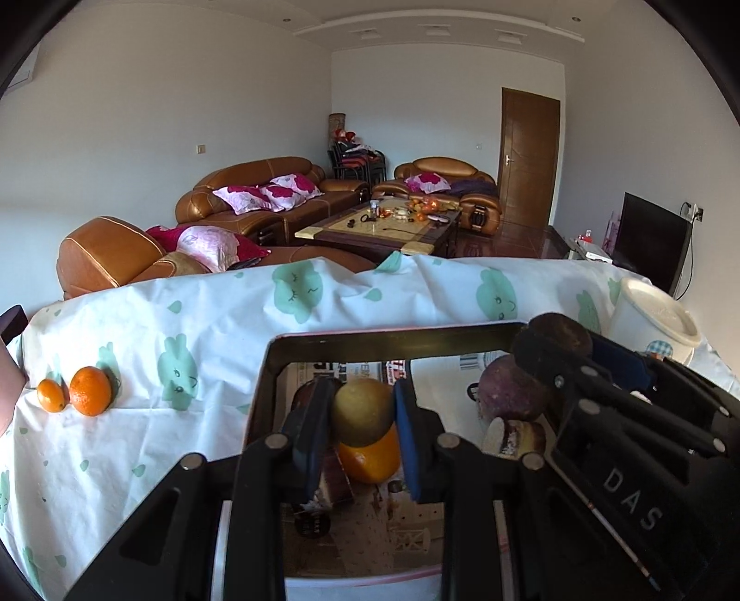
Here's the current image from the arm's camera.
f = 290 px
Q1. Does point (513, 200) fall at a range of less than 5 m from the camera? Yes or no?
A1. Yes.

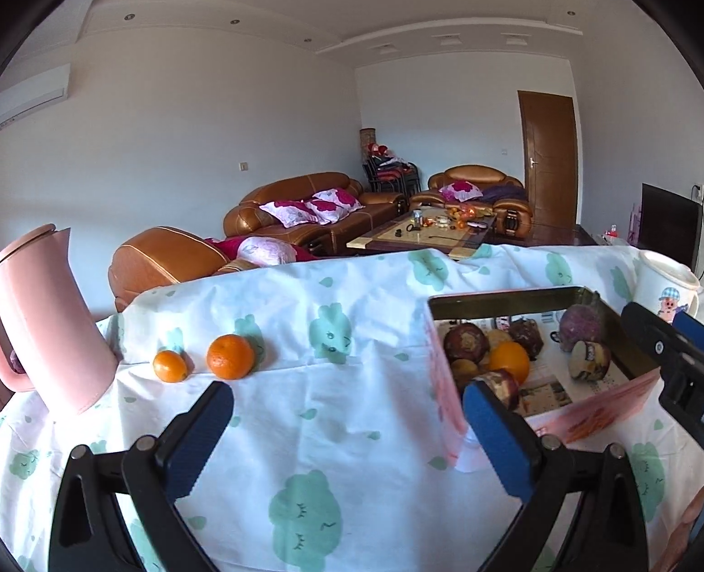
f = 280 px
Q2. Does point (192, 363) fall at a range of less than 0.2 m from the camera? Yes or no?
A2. No.

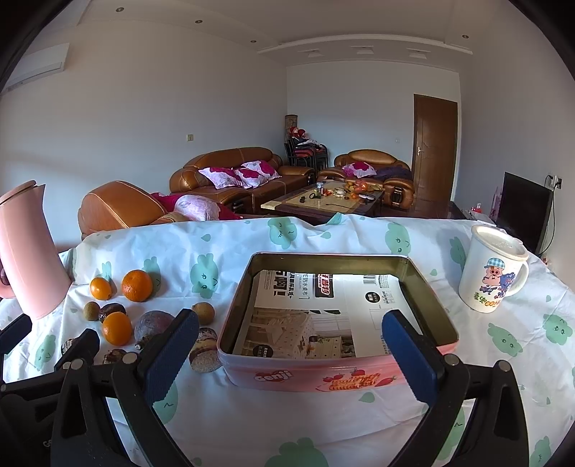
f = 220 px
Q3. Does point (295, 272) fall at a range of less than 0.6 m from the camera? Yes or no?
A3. Yes.

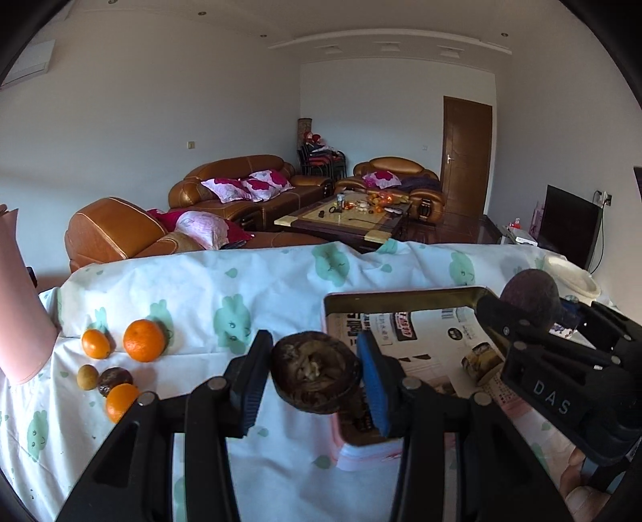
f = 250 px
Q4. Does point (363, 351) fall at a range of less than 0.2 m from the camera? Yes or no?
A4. Yes.

